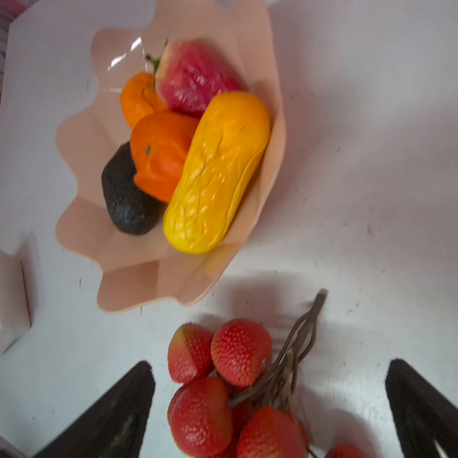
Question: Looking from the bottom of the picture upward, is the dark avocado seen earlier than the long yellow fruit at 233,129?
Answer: yes

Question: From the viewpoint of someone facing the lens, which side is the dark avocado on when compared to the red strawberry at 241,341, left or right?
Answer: right

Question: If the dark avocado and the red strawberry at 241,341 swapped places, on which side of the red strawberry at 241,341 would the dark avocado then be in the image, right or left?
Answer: right

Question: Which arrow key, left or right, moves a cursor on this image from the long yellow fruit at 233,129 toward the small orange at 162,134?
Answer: left

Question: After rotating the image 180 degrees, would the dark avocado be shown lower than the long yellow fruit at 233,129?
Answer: no

